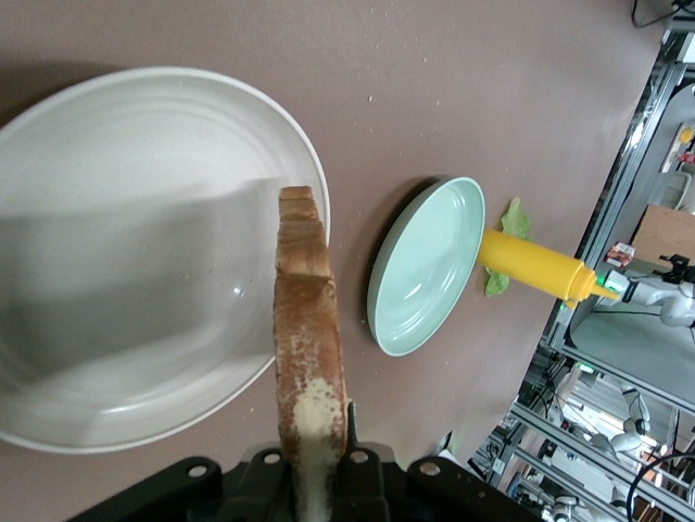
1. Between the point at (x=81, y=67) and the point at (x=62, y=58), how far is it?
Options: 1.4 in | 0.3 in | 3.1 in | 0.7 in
0.3 in
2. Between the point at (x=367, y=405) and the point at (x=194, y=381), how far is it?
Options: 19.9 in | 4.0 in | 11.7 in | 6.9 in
11.7 in
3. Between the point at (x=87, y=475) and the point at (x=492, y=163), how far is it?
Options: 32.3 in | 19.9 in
19.9 in
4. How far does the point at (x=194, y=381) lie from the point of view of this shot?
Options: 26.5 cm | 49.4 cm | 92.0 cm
26.5 cm
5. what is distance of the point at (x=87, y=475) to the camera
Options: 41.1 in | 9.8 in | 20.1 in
9.8 in
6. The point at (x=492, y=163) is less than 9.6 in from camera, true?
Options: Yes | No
No
